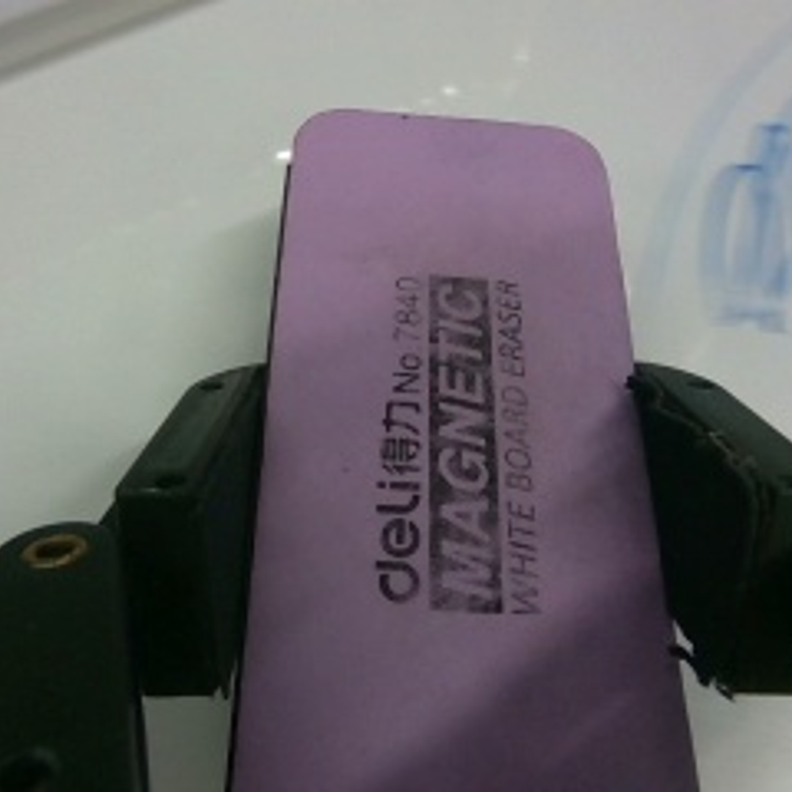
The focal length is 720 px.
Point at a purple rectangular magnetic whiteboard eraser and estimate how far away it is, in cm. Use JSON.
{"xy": [460, 668], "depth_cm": 7.5}
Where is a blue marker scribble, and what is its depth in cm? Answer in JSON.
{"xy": [770, 226], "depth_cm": 14.5}
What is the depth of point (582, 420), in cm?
8.6
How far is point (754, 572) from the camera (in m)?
0.068
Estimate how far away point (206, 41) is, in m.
0.168
